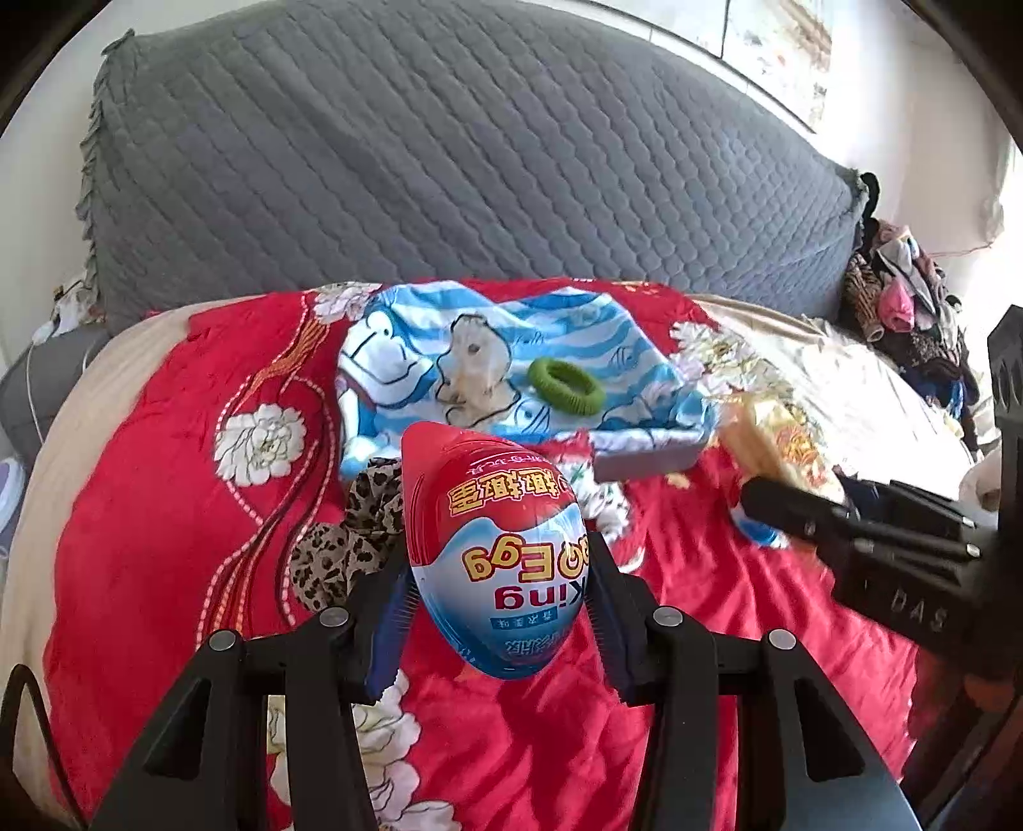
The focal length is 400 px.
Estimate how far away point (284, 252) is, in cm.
51.1
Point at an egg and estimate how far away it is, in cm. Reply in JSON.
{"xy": [495, 532], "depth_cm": 8.9}
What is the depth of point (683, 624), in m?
0.073
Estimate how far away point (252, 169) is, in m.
0.409
